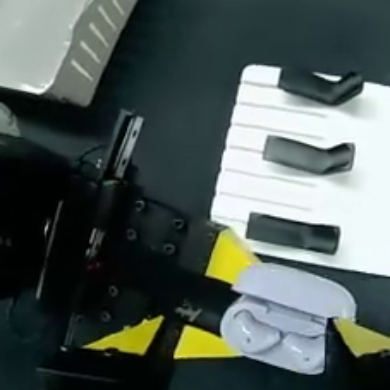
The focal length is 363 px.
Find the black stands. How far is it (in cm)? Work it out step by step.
Position in the image: (310, 153)
Edges: (263, 151), (353, 161)
Apparent size = sqrt((353 - 263)^2 + (161 - 151)^2) = 91 px
Real size ≈ 6.9 cm
Distance = focal length * real size / apparent size = 363 * 6.9 / 91 = 27.5 cm
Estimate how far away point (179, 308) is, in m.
0.16
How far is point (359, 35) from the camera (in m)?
0.31
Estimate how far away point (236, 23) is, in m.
0.34
